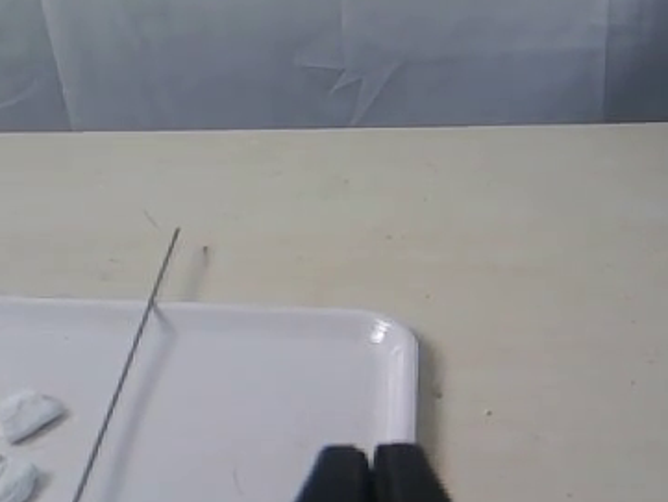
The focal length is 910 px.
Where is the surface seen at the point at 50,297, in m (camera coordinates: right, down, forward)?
(-0.154, 0.025, 0.508)

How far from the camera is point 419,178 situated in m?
0.63

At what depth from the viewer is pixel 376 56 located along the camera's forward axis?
0.78 metres

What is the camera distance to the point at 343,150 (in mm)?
674

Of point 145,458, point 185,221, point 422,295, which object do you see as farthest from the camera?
point 185,221

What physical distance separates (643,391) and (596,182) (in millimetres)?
227

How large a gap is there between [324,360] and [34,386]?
136mm

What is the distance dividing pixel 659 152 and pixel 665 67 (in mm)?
160

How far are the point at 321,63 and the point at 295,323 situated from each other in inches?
14.86

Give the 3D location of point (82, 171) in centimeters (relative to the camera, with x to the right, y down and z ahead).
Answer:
(-17.6, -5.6, 65.1)

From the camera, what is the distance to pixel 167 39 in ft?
2.57

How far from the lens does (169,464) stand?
0.39 meters

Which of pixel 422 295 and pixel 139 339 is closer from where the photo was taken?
pixel 139 339

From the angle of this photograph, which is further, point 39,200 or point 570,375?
point 39,200

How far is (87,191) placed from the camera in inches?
24.46

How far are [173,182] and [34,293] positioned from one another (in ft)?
0.49

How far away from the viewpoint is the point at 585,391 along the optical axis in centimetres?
42.3

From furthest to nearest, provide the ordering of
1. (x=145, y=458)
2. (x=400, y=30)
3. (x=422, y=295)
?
1. (x=400, y=30)
2. (x=422, y=295)
3. (x=145, y=458)

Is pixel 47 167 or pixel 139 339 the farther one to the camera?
pixel 47 167

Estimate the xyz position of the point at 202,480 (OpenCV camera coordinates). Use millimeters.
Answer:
(-54, 94, 377)

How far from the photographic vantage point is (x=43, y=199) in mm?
612

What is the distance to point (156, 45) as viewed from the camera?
78.7 centimetres

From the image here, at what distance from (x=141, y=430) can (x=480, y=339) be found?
0.17 m
